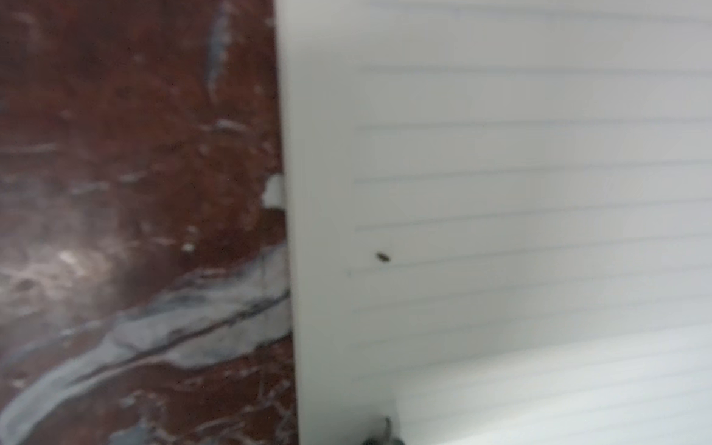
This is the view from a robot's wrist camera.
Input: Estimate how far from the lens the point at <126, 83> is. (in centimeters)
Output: Approx. 5.6 centimeters.
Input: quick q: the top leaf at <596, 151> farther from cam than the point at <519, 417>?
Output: No.
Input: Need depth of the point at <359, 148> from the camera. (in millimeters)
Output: Approx. 65 millimeters.
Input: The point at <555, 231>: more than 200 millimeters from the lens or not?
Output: No.
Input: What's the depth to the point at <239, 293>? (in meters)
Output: Approx. 0.072 meters.
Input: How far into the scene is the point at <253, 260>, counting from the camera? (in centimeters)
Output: Approx. 7.0 centimeters.
